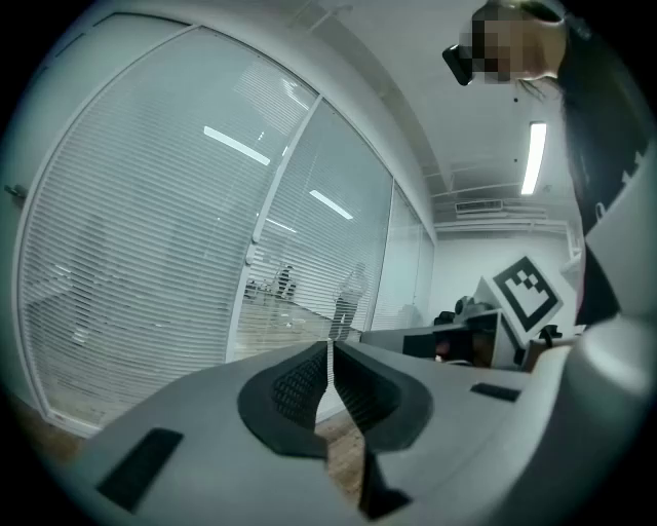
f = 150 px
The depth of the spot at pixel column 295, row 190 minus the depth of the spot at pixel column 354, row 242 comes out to -0.39 m.
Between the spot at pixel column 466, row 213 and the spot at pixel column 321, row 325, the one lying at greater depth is the spot at pixel column 466, row 213.
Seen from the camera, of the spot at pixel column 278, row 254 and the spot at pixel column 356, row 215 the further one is the spot at pixel column 356, row 215.
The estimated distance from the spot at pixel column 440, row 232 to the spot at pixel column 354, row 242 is 3.70 m.
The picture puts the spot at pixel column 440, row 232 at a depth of 3.61 m.
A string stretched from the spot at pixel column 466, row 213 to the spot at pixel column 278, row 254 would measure 4.57 m.
